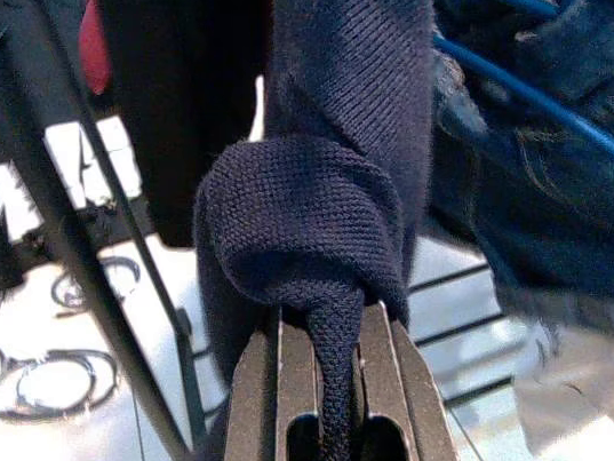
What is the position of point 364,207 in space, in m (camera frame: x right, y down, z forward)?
(0.010, -0.004, 0.086)

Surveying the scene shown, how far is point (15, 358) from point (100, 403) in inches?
7.89

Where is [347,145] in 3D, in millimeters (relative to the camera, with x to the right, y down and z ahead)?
(8, -16, 89)

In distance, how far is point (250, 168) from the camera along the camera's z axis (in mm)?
87

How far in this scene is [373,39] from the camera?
0.08 meters

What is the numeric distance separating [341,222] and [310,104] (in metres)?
0.02

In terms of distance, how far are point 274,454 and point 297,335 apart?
19 mm

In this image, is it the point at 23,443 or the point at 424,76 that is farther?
the point at 23,443

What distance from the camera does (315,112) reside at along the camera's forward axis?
0.09 m

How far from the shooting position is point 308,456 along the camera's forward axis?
70 millimetres

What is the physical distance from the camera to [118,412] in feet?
2.80

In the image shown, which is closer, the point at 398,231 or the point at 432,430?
the point at 432,430

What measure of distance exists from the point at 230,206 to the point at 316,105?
25 mm

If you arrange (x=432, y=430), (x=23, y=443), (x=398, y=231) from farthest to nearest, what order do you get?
(x=23, y=443) → (x=398, y=231) → (x=432, y=430)

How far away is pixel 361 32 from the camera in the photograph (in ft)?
0.27

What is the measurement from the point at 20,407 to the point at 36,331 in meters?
0.16

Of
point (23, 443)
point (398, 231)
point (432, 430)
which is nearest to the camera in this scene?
point (432, 430)

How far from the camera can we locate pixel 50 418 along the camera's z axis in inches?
32.80

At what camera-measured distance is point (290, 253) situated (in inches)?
3.21

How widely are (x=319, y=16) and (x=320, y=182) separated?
3.1cm

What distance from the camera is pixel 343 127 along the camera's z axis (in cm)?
8.7

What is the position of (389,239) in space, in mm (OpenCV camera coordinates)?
(16, 2, 91)
